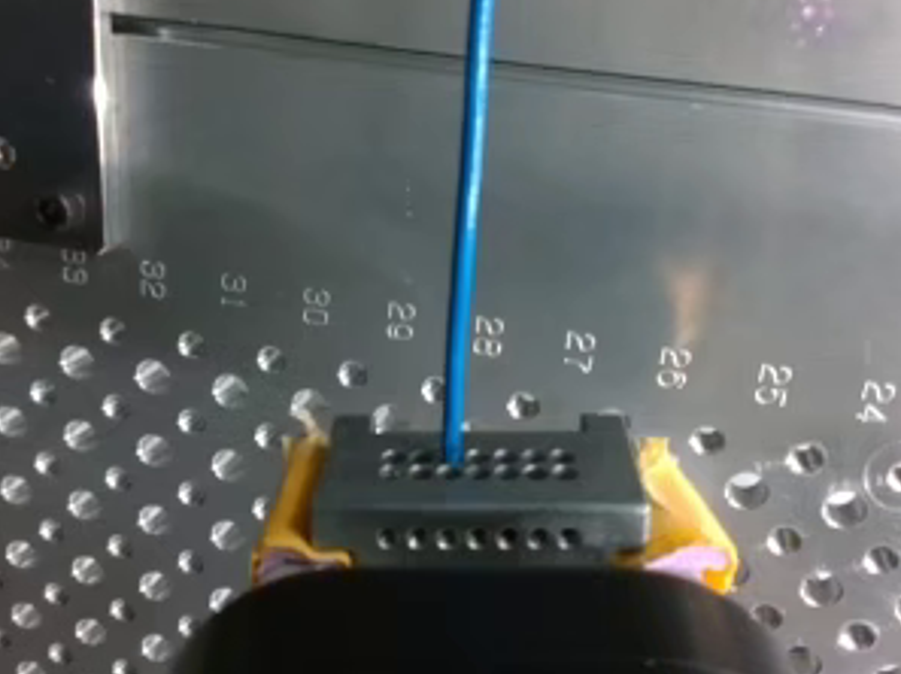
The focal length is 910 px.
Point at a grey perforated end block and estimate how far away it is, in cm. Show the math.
Pixel: (541, 502)
Edge pixels: (317, 490), (641, 490)
Size in pixels = 641 - 317 = 324 px
Actual size ~ 3.9 cm
Distance = focal length * actual size / size in pixels = 910 * 3.9 / 324 = 11.0 cm
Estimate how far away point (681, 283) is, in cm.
18.6
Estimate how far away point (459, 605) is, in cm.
7.8
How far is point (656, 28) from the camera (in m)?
0.17
